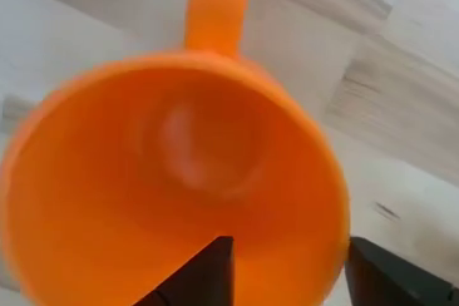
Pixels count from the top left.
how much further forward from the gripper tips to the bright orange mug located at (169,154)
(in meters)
0.069 m

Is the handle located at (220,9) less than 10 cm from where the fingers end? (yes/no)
yes

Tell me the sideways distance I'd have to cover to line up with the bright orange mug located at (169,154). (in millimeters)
left 49 mm

